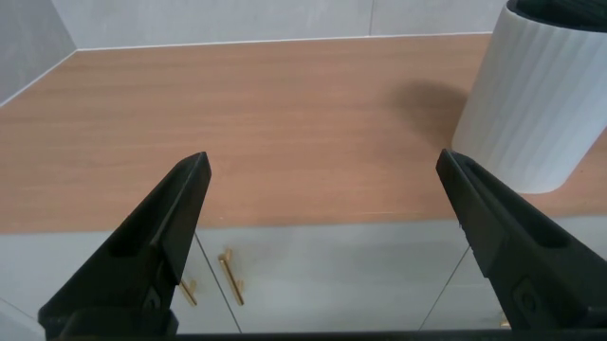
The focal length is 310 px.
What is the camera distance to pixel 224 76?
64.4cm

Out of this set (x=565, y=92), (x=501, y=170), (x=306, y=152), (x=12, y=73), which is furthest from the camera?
(x=12, y=73)

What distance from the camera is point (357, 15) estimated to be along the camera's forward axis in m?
0.76

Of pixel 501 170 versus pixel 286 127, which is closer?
pixel 501 170

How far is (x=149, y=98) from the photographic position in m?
0.59

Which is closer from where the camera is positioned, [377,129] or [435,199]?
[435,199]

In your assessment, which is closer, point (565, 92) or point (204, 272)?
point (565, 92)

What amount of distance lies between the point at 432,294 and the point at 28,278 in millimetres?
681

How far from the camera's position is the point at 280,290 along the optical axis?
526mm

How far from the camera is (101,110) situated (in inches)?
22.32

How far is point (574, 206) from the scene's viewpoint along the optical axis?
36.9 cm

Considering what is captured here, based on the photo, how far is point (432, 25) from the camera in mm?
775

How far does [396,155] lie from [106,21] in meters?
0.80

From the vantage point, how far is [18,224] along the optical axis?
0.38m

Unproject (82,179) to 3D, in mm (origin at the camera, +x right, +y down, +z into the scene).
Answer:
(-318, 8, 435)

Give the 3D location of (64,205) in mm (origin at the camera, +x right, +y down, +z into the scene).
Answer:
(-317, 42, 401)

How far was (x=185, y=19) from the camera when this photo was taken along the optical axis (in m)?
0.76

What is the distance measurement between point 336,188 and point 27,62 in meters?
0.75

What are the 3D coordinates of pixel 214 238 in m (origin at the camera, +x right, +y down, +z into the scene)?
(-0.112, 0.081, 0.386)

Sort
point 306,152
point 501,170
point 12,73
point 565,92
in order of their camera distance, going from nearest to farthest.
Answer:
point 565,92 → point 501,170 → point 306,152 → point 12,73

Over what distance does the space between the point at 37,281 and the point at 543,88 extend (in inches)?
28.53

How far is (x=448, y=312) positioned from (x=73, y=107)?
87.2 cm

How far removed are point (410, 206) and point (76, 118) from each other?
23.14 inches
